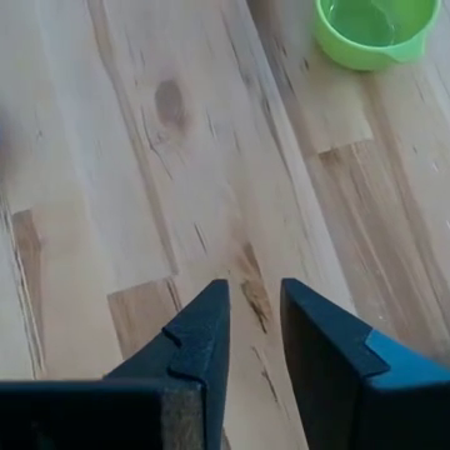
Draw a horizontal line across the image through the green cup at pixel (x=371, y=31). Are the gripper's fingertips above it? No
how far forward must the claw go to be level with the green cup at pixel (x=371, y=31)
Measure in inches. Approx. 7.0 in
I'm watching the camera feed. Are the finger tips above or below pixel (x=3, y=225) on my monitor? Below
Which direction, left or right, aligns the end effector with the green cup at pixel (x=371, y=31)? Right
